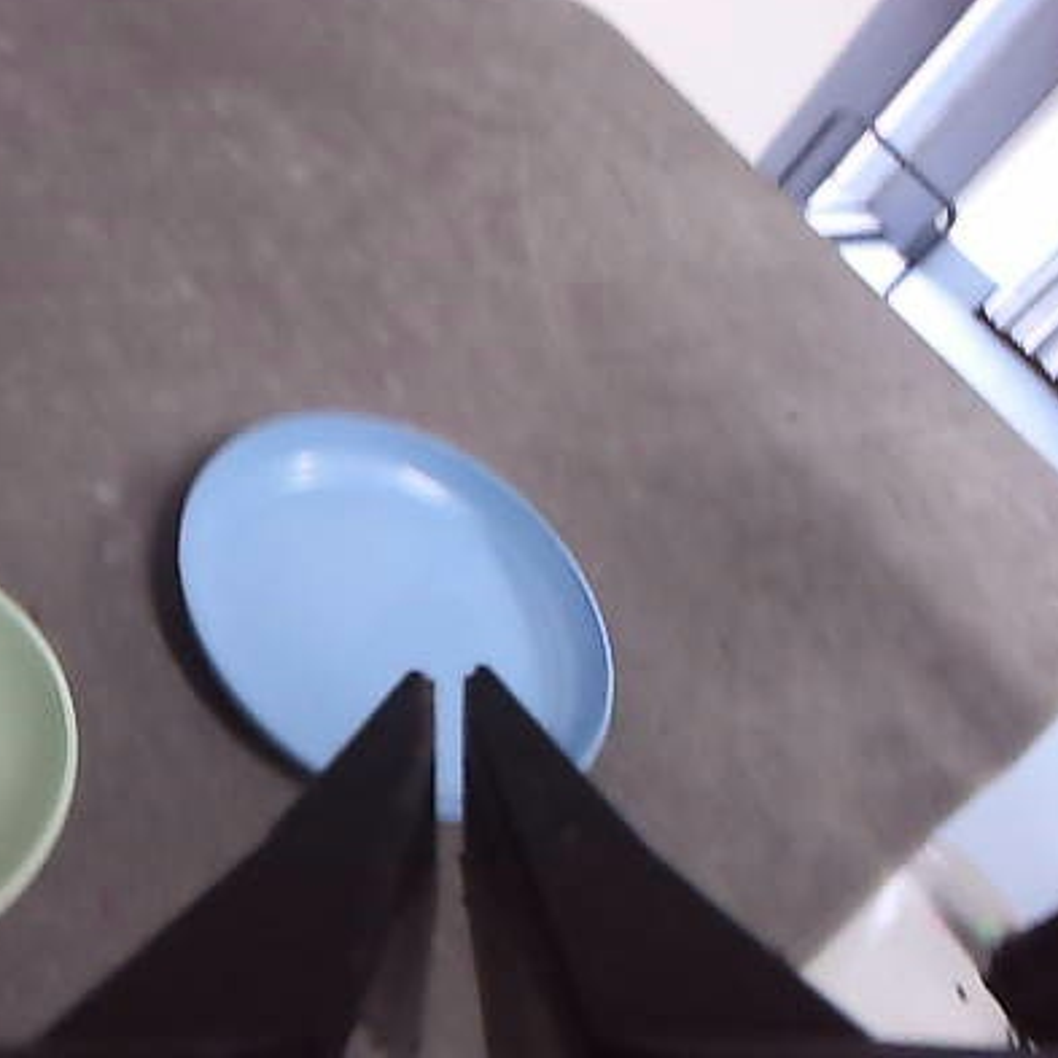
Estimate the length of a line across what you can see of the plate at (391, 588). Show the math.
Actual size ~ 19.8 cm
Edge pixels: (179, 527), (613, 696)
Size in pixels = sqrt((613 - 179)**2 + (696 - 527)**2) = 466 px
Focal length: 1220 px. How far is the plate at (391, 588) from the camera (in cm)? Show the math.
Depth = focal length * actual size / size in pixels = 1220 * 19.8 / 466 = 51.8 cm
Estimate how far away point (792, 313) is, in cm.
96.2
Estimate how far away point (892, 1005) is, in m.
0.511
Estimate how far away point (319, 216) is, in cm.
73.1
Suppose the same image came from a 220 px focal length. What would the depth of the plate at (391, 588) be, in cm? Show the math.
Depth = focal length * actual size / size in pixels = 220 * 19.8 / 466 = 9.3 cm
